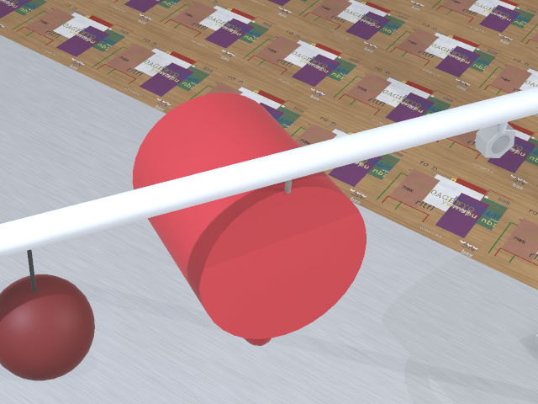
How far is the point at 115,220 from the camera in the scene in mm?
391

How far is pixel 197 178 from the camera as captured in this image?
404 millimetres

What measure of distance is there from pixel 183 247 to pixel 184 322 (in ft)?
1.121

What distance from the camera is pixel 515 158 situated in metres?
2.233

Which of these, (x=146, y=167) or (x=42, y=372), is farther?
(x=146, y=167)

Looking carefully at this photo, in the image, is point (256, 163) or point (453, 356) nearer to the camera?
point (256, 163)

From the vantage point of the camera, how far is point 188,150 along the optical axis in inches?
18.57

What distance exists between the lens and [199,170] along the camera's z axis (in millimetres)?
459

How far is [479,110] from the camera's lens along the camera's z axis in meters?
0.452

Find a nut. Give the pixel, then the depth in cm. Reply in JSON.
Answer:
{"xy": [494, 140], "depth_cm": 47.5}

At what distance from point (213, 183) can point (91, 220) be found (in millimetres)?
51

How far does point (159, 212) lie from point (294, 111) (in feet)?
6.303

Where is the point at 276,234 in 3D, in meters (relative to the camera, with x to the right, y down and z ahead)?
(0.003, 0.014, 0.444)

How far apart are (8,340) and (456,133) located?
8.14 inches

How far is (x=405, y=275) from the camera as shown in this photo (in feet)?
2.757

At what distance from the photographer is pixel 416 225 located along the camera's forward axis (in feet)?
6.733

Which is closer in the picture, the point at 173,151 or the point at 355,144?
the point at 355,144

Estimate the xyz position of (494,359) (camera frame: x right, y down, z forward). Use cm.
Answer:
(17.1, 11.9, 78.0)
